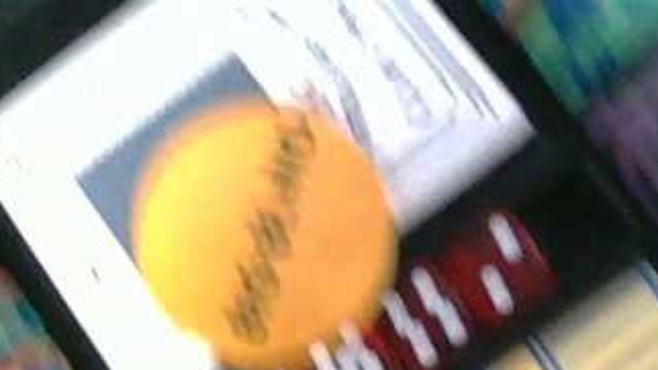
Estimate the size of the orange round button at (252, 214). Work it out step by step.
Actual span ≈ 4.7 cm
Opposite edges: (186, 126), (339, 330)
Apparent span = √((339 - 186)² + (330 - 126)²) = 255 px
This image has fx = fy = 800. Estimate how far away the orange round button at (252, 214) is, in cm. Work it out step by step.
Depth = focal length × actual span / apparent span = 800 × 4.7 / 255 = 14.7 cm
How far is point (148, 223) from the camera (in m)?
0.147
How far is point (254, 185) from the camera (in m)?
0.145
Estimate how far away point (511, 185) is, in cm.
15.1
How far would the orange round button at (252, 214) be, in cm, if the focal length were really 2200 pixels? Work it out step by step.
Depth = focal length × actual span / apparent span = 2200 × 4.7 / 255 = 40.5 cm
